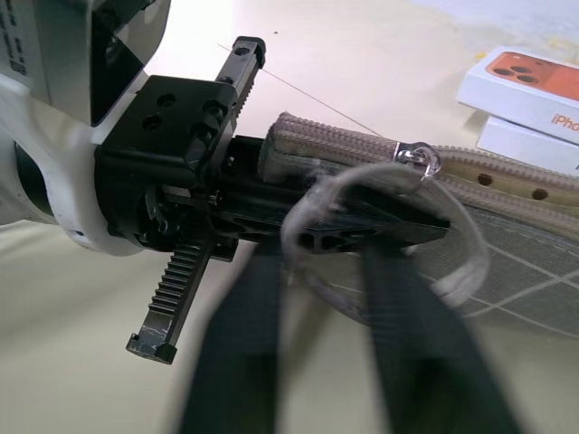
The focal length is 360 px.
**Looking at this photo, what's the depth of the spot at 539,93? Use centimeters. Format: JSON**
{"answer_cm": 26.8}

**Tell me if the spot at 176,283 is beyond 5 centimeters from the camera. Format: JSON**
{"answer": true}

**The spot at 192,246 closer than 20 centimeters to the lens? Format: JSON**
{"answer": true}

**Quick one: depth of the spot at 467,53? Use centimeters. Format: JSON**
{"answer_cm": 42.8}

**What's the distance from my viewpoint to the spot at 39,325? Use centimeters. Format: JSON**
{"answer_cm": 17.6}

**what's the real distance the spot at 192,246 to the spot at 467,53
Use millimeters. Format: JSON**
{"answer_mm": 451}

